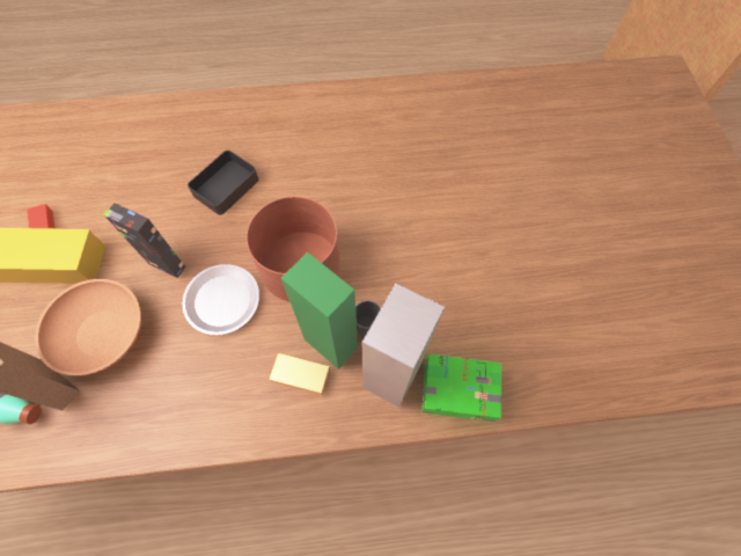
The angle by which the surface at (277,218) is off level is 90 deg.
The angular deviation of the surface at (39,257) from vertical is 90 deg.
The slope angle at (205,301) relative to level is 0 deg.
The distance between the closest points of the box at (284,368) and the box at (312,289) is 0.8 cm.
